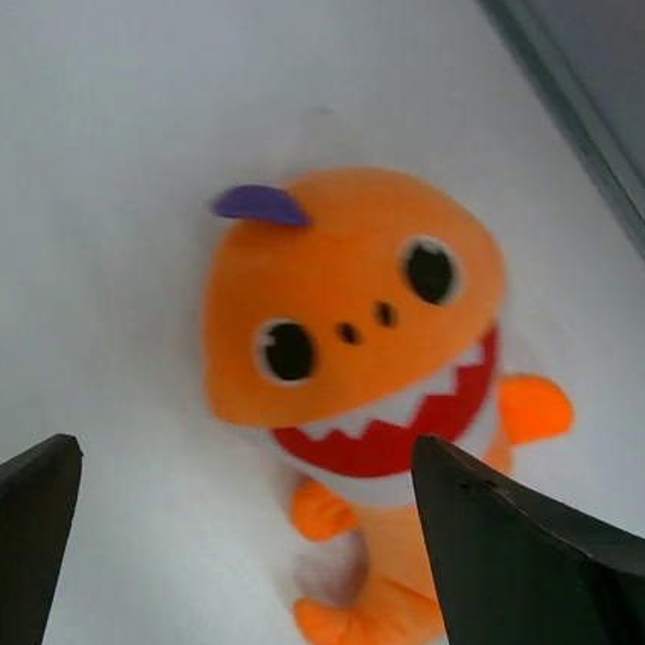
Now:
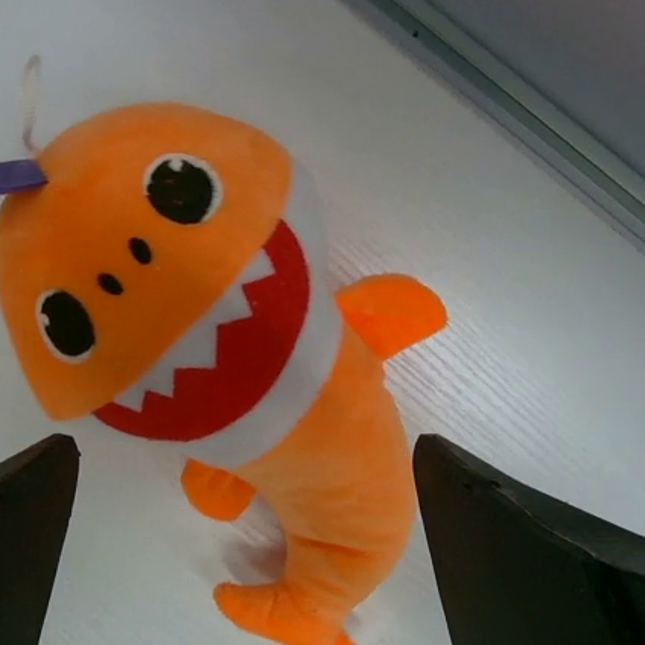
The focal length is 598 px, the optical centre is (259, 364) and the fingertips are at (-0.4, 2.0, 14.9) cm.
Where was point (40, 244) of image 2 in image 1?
[287, 276]
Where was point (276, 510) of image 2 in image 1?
[370, 547]
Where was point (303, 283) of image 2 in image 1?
[490, 374]
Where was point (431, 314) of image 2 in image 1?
[562, 418]
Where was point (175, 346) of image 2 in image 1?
[382, 400]
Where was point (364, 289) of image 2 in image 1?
[518, 384]
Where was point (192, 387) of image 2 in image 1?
[379, 437]
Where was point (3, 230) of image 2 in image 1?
[242, 249]
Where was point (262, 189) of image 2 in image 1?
[490, 289]
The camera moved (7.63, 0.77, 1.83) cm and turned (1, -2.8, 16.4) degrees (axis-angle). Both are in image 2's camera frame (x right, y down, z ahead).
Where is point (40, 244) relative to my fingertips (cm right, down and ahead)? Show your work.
In image 1: (287, 276)
Lens distortion: small
With the camera's turn undone = (287, 276) rotated by (-1, 2.8, -16.4) degrees = (291, 278)
Parallax in x = 291 - 40 = 251 px
Pixels from centre = 291 - 259 = 32 px
Depth = (focal length * move right - pixels from centre * move ahead) / parallax = (598 * 7.63 - 32 * 1.83) / 251 = (4562.74 - 58.56) / 251 = 4504.18 / 251 = 17.9 cm
Right of the camera = (x - centre x) * depth / focal length = (40 - 259) * 17.9 / 598 = -6.6 cm
Down from the camera = (y - centre y) * depth / focal length = (244 - 364) * 17.9 / 598 = -3.6 cm
Offset = (right, down, depth) - fingertips = (-6.6, -3.6, 17.9) - (-0.4, 2.0, 14.9) = (-6.2, -5.6, 3.0) cm
Between the fingers? no
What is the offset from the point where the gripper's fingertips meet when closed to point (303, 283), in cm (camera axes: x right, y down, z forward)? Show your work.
In image 1: (490, 374)
Lens distortion: small
With the camera's turn undone = (490, 374) rotated by (-1, 2.8, -16.4) degrees = (518, 313)
Parallax in x = 518 - 303 = 215 px
Pixels from centre = 518 - 259 = 259 px
Depth = (focal length * move right - pixels from centre * move ahead) / parallax = (598 * 7.63 - 259 * 1.83) / 215 = (4562.74 - 473.97) / 215 = 4088.77 / 215 = 19.0 cm
Right of the camera = (x - centre x) * depth / focal length = (303 - 259) * 19.0 / 598 = 1.4 cm
Down from the camera = (y - centre y) * depth / focal length = (283 - 364) * 19.0 / 598 = -2.6 cm
Offset = (right, down, depth) - fingertips = (1.4, -2.6, 19.0) - (-0.4, 2.0, 14.9) = (1.8, -4.6, 4.1) cm
Between the fingers? no
